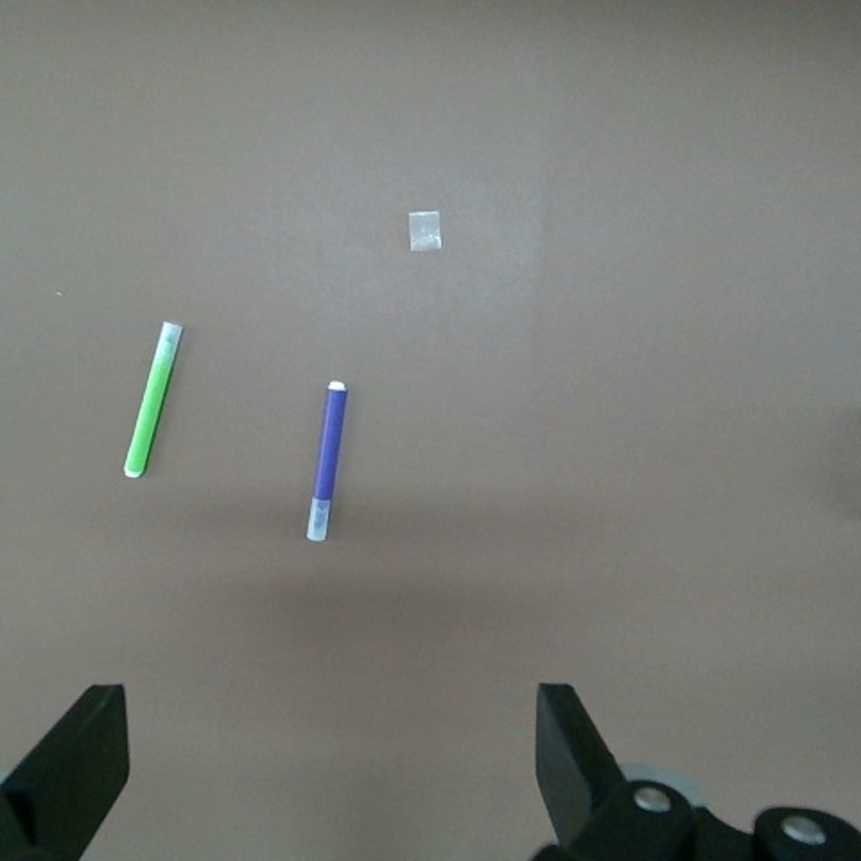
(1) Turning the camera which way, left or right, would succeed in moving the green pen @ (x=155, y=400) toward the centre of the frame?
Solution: Left
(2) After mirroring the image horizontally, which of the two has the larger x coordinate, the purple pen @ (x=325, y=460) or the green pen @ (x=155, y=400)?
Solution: The green pen
